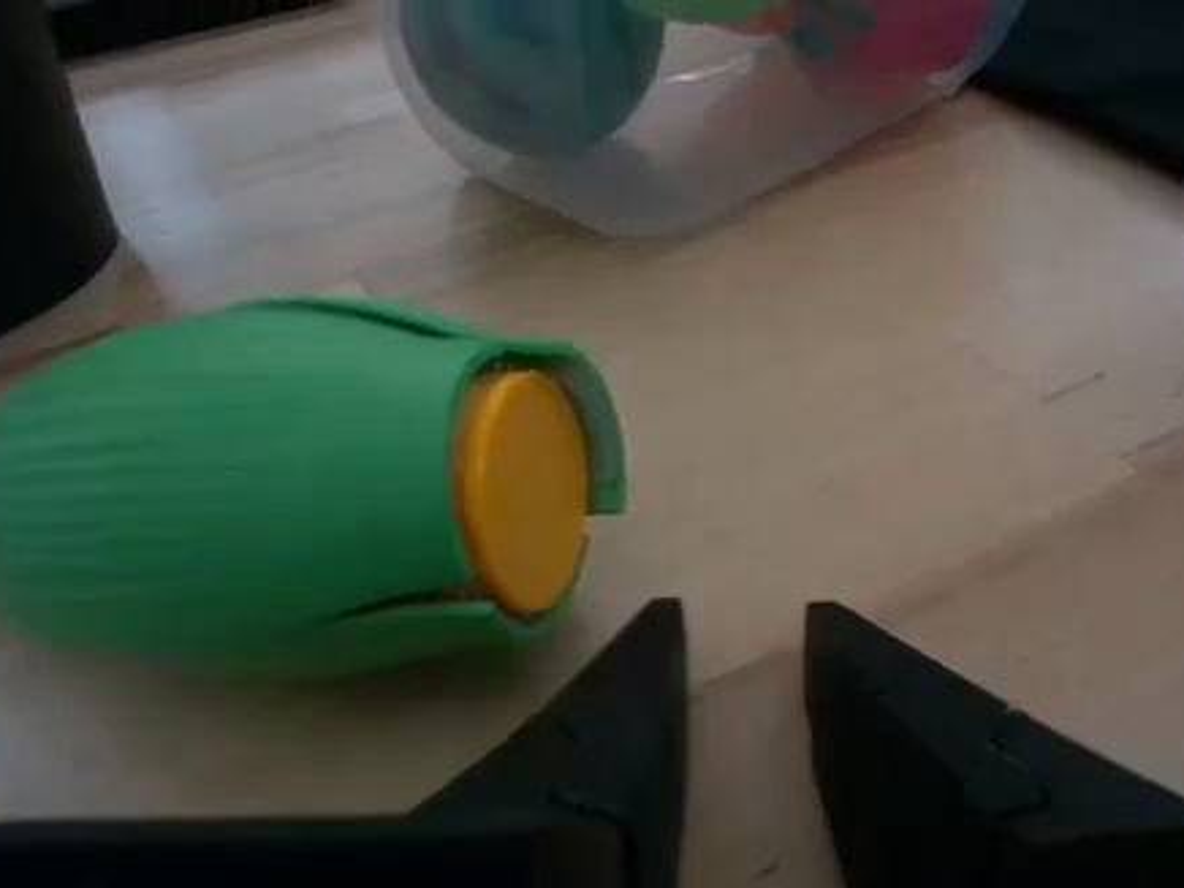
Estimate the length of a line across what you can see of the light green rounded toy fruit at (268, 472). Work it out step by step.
True span ~ 4.6 cm
Edges: (268, 300), (268, 672)
Span in the image = 672 - 300 = 372 px
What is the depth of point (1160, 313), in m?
0.15
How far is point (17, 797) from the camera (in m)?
0.11
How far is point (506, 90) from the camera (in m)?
0.18
